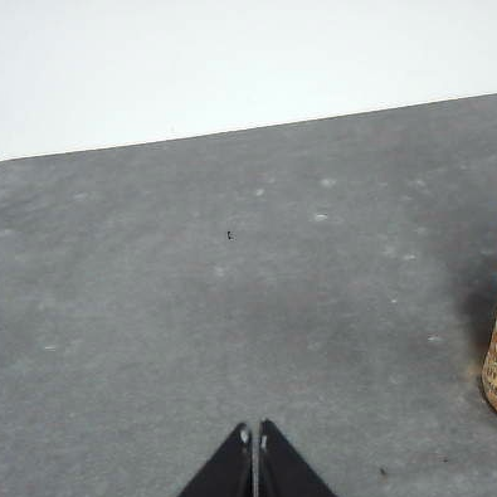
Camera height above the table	20cm
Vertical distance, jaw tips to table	11cm
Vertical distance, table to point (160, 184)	0cm
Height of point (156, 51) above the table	10cm
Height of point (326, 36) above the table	9cm
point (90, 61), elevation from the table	10cm
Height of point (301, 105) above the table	2cm
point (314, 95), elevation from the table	3cm
